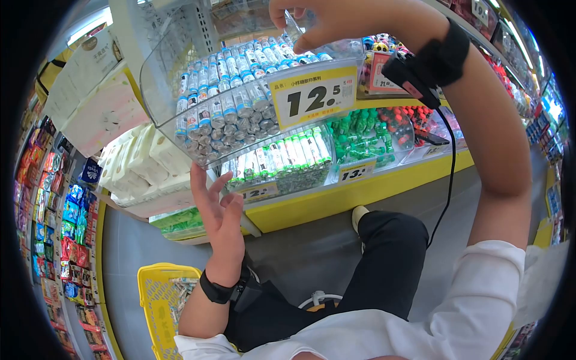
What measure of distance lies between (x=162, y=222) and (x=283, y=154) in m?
0.501

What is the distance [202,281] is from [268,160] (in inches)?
11.02

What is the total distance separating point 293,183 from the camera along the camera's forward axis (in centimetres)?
43.8

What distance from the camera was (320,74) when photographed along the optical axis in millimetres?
160

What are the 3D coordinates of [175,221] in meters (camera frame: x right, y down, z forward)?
(-0.416, 0.121, 0.538)

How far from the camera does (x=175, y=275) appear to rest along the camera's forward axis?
558mm

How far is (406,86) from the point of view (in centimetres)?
14.2

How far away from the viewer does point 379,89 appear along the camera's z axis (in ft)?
0.757

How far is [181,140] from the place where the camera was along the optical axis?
0.563 feet

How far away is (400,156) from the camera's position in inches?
20.23

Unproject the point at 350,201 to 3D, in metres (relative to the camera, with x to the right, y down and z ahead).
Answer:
(0.246, 0.065, 0.794)

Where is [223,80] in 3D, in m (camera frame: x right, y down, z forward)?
(-0.094, -0.140, 0.200)

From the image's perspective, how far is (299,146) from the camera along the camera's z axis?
39.8 centimetres

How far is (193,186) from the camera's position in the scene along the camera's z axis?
0.216 m
